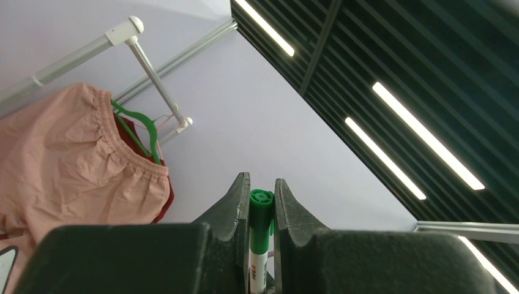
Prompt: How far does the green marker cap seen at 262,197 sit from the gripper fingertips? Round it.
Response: 2 cm.

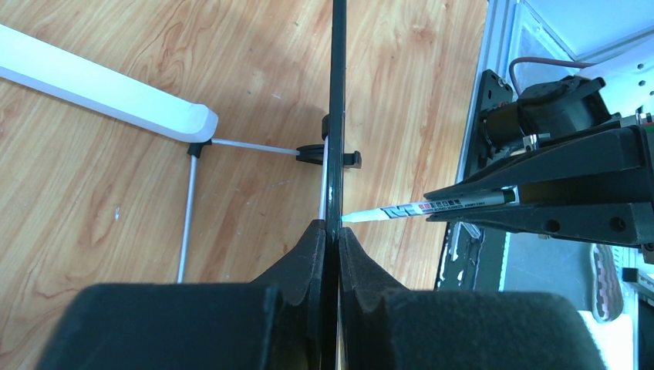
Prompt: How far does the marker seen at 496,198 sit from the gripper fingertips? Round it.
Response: 14 cm.

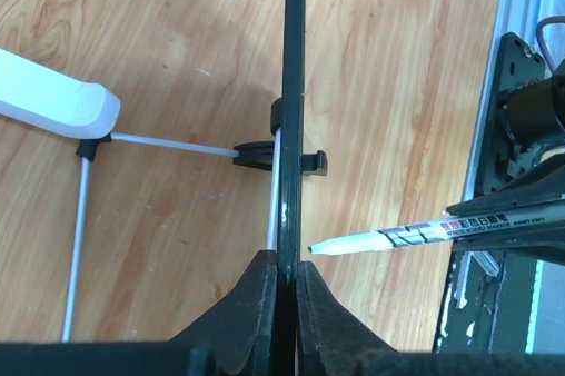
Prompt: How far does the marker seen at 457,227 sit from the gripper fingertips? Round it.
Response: 11 cm.

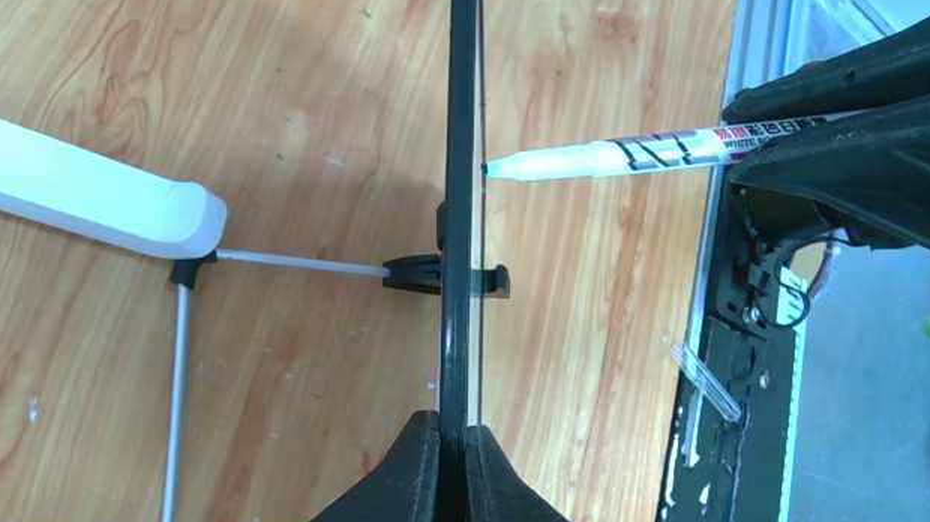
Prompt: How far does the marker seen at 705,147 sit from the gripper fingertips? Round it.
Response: 10 cm.

